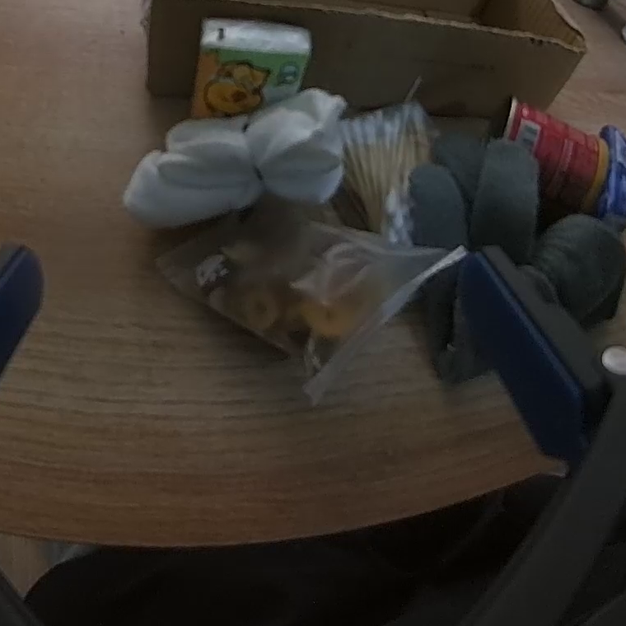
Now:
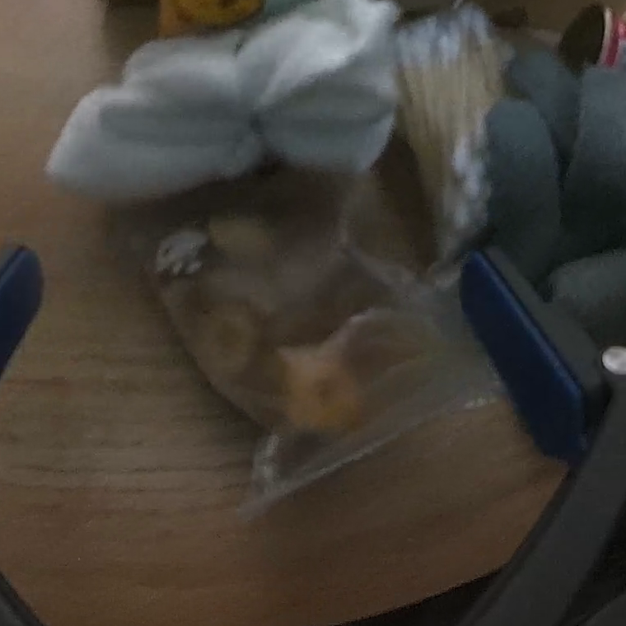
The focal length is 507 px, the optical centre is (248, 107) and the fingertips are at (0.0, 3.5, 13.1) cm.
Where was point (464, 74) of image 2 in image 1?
[401, 148]
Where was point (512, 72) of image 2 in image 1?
[437, 146]
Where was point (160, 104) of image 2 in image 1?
[198, 162]
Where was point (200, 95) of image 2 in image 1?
[223, 157]
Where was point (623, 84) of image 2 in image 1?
[521, 152]
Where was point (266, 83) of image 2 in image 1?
[264, 150]
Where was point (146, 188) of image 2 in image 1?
[188, 215]
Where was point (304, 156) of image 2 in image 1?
[287, 193]
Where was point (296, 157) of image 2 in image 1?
[283, 194]
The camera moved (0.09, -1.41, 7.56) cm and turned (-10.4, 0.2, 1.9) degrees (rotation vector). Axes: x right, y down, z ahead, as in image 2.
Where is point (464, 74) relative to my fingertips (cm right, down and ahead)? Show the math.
In image 1: (401, 148)
Lens distortion: too large to triangulate
Estimated depth ~ 15.4 cm
Right of the camera ~ 7.0 cm
Down from the camera ~ -1.1 cm
Offset = (right, down, depth) - fingertips = (7.0, -1.1, 15.4) - (0.0, 3.5, 13.1) = (7.0, -4.6, 2.3) cm
Between the fingers? no
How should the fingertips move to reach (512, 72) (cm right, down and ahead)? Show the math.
In image 1: (437, 146)
Lens distortion: too large to triangulate
Estimated depth ~ 14.8 cm
Right of the camera ~ 8.6 cm
Down from the camera ~ -1.2 cm
Offset = (right, down, depth) - fingertips = (8.6, -1.2, 14.8) - (0.0, 3.5, 13.1) = (8.6, -4.7, 1.7) cm
Between the fingers? no
